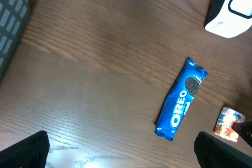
Please report the left/right offset of the pack @ (x=228, y=124) from the gripper. (Unit: cm) Roughly is fine. 27 cm right
Determine if the end effector, advanced 31 cm along its pointing direction, would still be short of the pack @ (x=228, y=124). Reply YES or NO. NO
